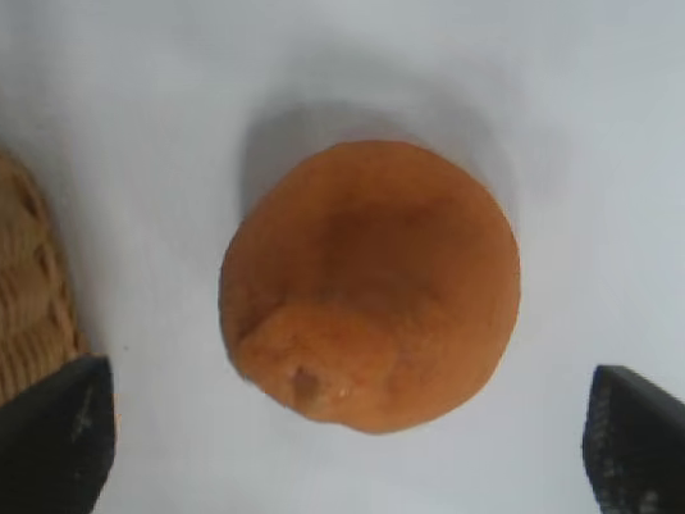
Quick one: depth of point <364, 76>? Report lengths in centimetres. Just the number. -> 19.7
Measured from the camera, is point <333, 30> farther than point <80, 436>? (Y/N) -> Y
Could you figure out which of point <118, 312> and point <521, 158> is farther away? -> point <118, 312>
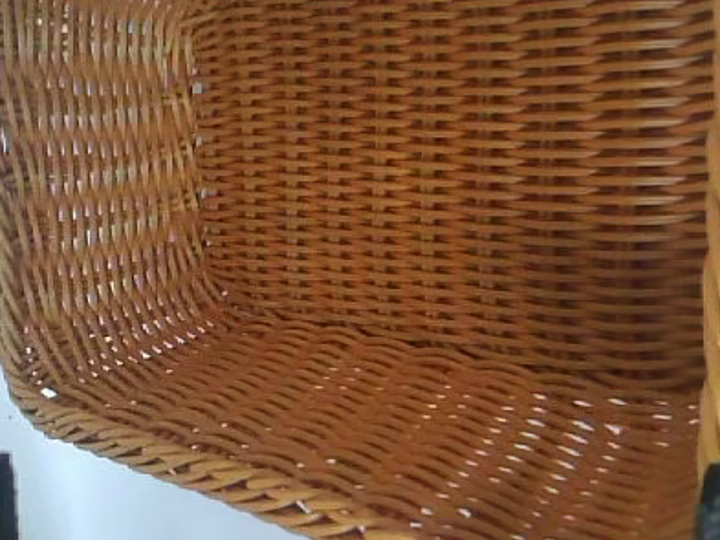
Quick one: depth of point <601, 464>? Report lengths in centimetres. Just the number. -> 24.1
Measured from the camera, is point <332, 185> farther than point <440, 421>? (Y/N) -> Y
Could you figure out which of point <26, 196> and point <642, 403> is farther away? -> point <26, 196>
